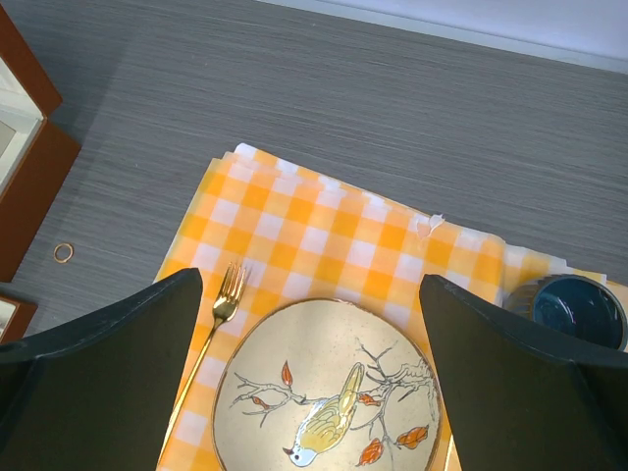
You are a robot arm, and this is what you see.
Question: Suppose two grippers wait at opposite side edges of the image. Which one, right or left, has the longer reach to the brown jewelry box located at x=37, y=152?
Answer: right

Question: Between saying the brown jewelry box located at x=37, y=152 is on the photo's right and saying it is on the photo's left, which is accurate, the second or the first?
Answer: the second

